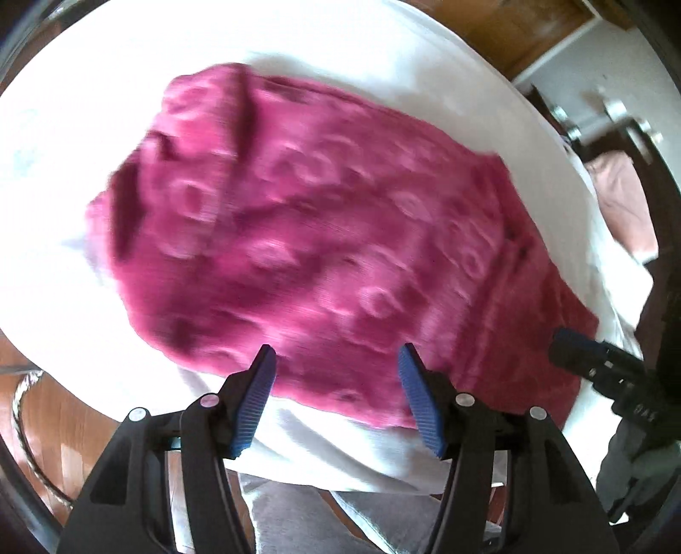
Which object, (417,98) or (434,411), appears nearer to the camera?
(434,411)

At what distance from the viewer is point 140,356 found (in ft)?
0.54

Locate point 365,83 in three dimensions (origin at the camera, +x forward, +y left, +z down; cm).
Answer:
(27.8, -3.8, -26.9)

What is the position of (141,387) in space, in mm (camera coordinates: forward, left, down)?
(160, 164, 88)

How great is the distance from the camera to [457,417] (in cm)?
7.0

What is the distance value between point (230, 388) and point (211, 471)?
0.04m

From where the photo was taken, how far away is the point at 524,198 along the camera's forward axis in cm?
35.4

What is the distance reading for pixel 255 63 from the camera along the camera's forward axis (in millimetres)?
239

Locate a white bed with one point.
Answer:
[51, 238]

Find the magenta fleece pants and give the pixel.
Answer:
[324, 255]

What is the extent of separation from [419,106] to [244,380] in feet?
1.27

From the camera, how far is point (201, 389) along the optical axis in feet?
0.57

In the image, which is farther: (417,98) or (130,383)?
(417,98)

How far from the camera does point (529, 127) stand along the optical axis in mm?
430

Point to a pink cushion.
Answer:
(622, 200)

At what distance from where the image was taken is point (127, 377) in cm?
15.6

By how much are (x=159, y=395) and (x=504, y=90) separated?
2.801 ft

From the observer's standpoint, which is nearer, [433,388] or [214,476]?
[214,476]

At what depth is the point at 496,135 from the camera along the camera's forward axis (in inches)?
14.09
